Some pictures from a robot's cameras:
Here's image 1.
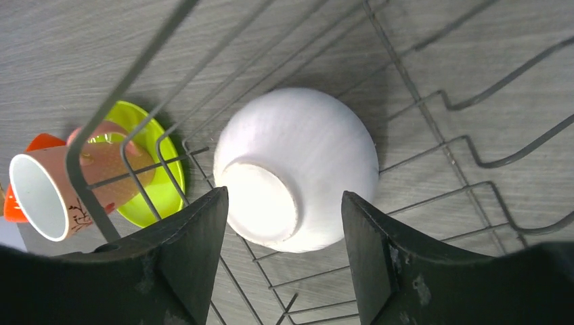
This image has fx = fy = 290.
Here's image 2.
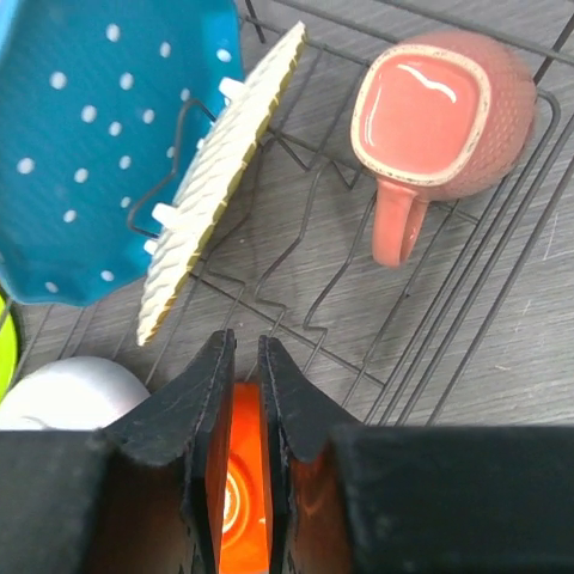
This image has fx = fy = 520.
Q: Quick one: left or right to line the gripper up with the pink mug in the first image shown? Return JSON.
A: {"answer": "left"}
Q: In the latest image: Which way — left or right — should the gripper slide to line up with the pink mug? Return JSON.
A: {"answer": "right"}
